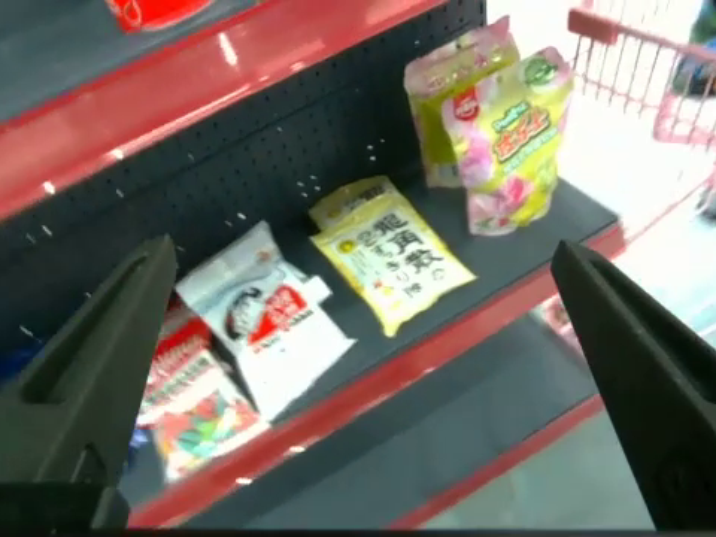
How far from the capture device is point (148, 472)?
1.789 ft

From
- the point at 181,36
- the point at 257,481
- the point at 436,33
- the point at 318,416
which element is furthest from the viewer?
the point at 257,481

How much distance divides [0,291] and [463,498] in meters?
0.804

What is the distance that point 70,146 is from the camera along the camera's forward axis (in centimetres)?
25.0

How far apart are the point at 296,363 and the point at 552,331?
2.007ft

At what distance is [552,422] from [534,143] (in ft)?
1.728

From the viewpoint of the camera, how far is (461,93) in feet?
1.848

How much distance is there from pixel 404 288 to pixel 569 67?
319mm

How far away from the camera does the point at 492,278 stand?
2.061 ft

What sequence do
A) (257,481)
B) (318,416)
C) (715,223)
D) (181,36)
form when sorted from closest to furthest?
1. (181,36)
2. (318,416)
3. (257,481)
4. (715,223)

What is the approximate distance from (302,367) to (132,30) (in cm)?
39.9

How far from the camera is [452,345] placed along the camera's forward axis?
61.1cm

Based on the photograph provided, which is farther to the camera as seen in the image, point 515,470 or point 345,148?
point 515,470

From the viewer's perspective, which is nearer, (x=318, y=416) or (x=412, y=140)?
(x=318, y=416)

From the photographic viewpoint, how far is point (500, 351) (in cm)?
98.5

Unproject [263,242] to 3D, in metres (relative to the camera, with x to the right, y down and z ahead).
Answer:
(-0.129, -0.034, 0.663)

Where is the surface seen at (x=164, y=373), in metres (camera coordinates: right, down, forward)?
(-0.231, 0.127, 0.575)

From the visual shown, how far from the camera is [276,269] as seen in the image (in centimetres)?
63.8

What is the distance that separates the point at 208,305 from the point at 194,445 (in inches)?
6.73

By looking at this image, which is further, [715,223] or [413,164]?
[715,223]

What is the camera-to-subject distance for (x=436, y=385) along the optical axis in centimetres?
96.4

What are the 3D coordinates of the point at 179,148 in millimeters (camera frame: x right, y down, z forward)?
(-227, -152, 618)

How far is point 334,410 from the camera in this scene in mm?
578
